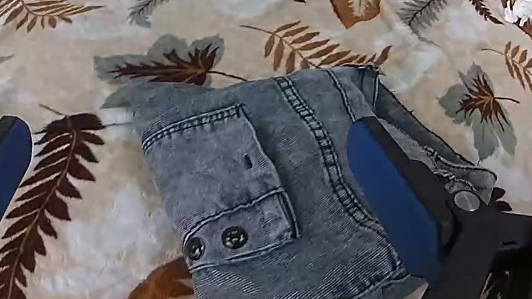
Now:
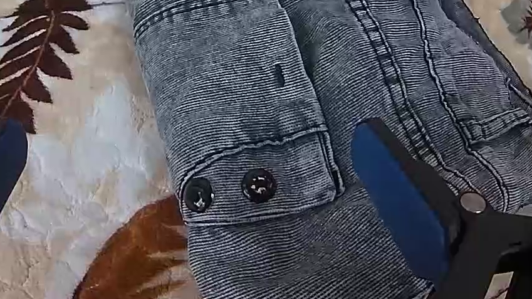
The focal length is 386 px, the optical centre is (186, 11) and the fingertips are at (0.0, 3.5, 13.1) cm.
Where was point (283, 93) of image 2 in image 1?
[250, 172]
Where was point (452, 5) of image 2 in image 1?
[386, 106]
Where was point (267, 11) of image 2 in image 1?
[238, 126]
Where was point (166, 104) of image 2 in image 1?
[170, 193]
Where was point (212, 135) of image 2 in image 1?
[200, 208]
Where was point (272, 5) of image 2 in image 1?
[242, 122]
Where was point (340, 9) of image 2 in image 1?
[293, 118]
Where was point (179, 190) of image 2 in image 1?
[183, 249]
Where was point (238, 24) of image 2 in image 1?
[217, 136]
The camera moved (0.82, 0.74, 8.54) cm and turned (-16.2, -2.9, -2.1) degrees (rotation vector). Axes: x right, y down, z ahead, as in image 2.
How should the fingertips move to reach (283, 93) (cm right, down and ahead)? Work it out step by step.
Match in image 1: (250, 172)
Lens distortion: too large to triangulate
Depth ~ 16.6 cm
Right of the camera ~ 4.3 cm
Down from the camera ~ 3.7 cm
From the fingertips = (right, down, depth) - fingertips = (4.3, 3.7, 16.6) - (0.0, 3.5, 13.1) = (4.3, 0.2, 3.5) cm
Between the fingers? no
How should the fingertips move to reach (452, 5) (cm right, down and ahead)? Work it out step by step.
Match in image 1: (386, 106)
Lens distortion: too large to triangulate
Depth ~ 23.7 cm
Right of the camera ~ 19.7 cm
Down from the camera ~ -0.4 cm
From the fingertips = (right, down, depth) - fingertips = (19.7, -0.4, 23.7) - (0.0, 3.5, 13.1) = (19.7, -3.9, 10.6) cm
Between the fingers? no
